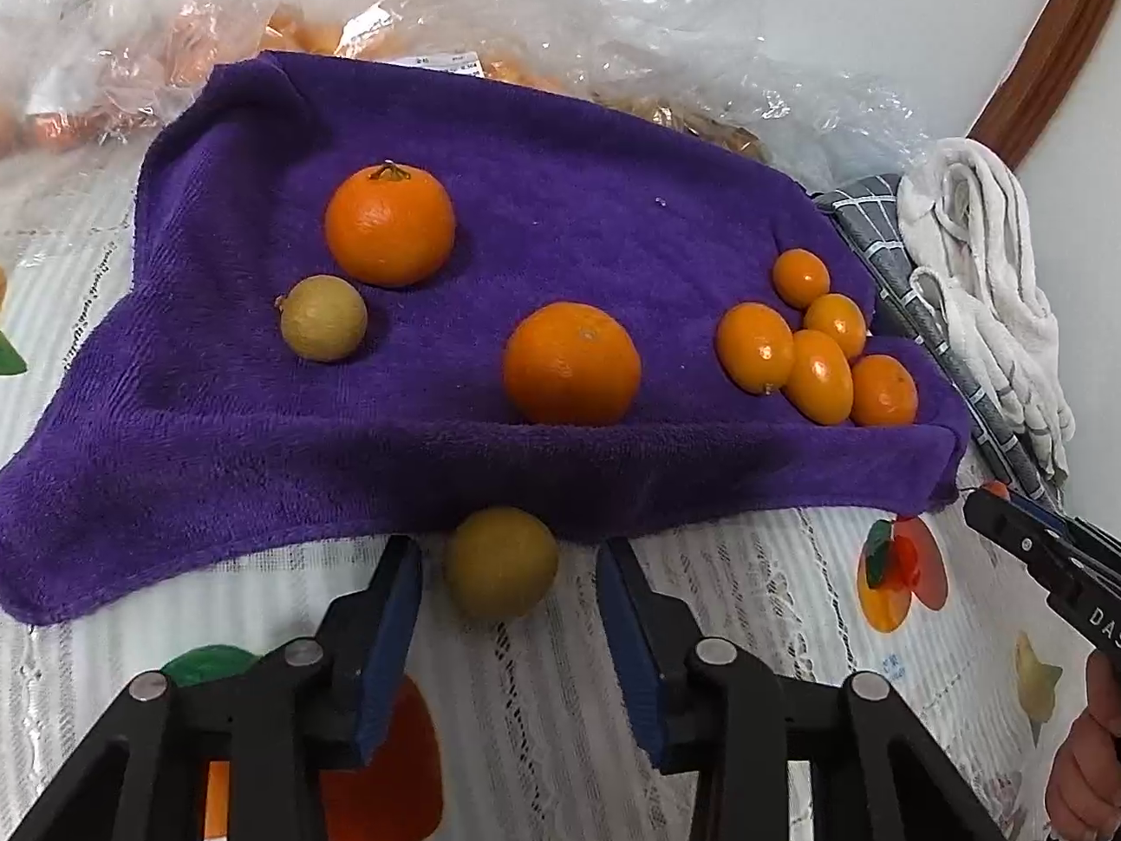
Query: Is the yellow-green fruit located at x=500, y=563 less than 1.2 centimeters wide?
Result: No.
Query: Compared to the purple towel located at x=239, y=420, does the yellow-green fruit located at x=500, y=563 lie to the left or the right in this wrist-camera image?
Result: Right.
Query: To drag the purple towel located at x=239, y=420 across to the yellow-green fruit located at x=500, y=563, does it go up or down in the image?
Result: Down.
